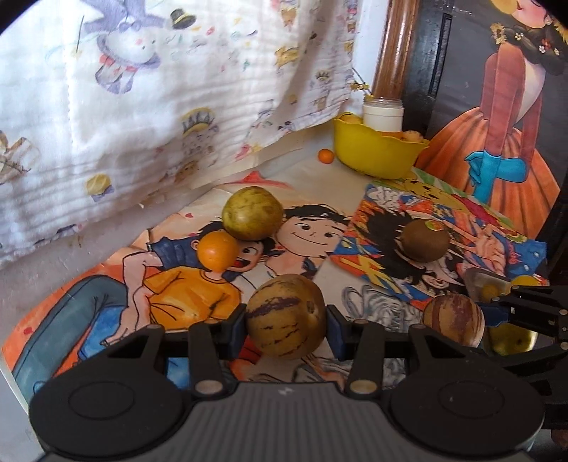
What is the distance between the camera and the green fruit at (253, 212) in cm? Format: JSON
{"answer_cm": 23.2}
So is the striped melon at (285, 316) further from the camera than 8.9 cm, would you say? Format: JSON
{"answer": true}
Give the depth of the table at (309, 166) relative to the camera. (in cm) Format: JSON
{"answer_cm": 48.1}
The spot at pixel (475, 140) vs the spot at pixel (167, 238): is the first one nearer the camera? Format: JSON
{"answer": false}
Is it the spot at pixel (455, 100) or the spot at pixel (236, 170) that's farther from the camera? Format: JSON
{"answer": "spot at pixel (455, 100)"}
